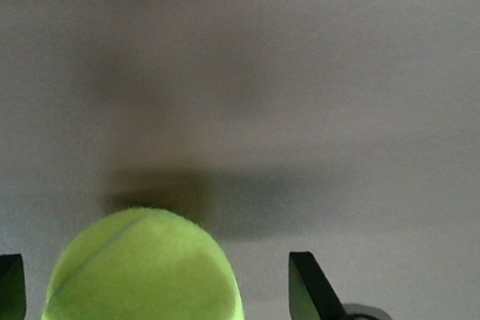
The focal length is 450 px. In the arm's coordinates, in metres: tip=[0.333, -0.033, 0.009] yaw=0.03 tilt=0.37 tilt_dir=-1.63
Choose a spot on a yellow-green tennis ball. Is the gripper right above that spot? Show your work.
Yellow-green tennis ball: pixel (143, 300)
Going straight down, the gripper lands at: (156, 261)
Offset right in the image: about -0.002 m
Offset up in the image: about 0.013 m (measured parallel to the ground, though from here the point appears below the landing spot)
Image right, in the arm's axes = (cos(yaw), sin(yaw)) = (cos(0.03), sin(0.03)) = (1.000, 0.030)
Image up, in the arm's axes = (-sin(yaw), cos(yaw)) = (-0.030, 1.000)
Move = offset right * image right + offset up * image up = -0.002 * (1.000, 0.030) + 0.013 * (-0.030, 1.000) = (-0.002, 0.013) m
New position = tip + move = (0.333, -0.033) + (-0.002, 0.013) = (0.331, -0.020) m
Length of the move = sqrt((-0.002)^2 + 0.013^2) = 0.013 m
Lined up (within 0.02 m)? 0.013 < 0.02, so yes
